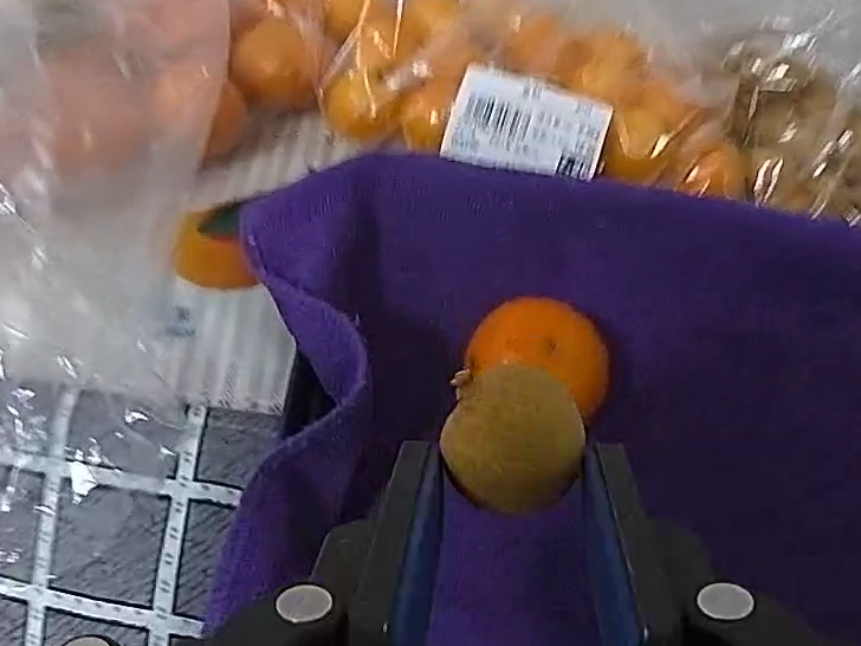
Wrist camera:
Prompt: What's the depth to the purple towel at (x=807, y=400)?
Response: About 23.5 centimeters.

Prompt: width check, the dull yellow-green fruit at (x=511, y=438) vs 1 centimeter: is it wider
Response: Yes.

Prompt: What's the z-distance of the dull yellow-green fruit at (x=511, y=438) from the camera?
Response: About 11.2 centimeters.

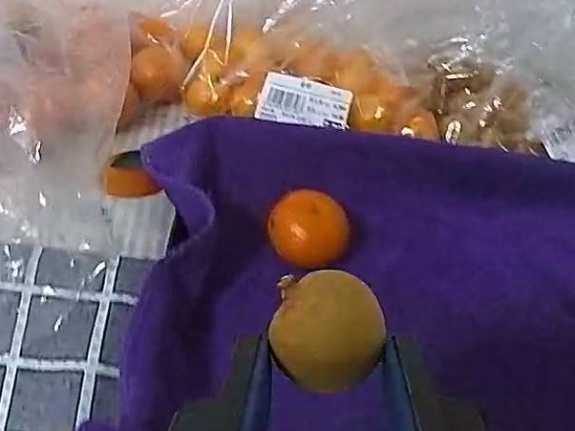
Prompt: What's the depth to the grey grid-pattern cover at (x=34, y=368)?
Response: About 24.4 centimeters.

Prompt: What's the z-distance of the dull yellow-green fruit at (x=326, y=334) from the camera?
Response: About 11.2 centimeters.

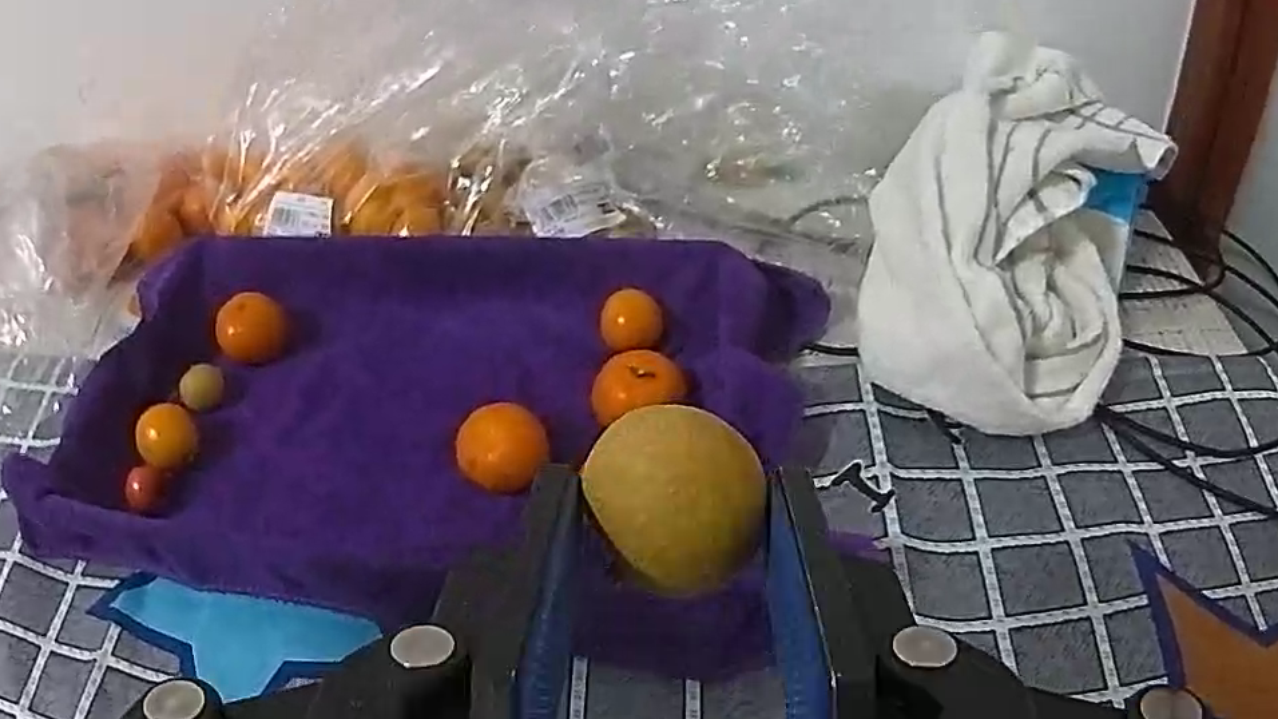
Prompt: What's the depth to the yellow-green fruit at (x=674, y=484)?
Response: About 10.8 centimeters.

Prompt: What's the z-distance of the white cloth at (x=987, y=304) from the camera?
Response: About 34.4 centimeters.

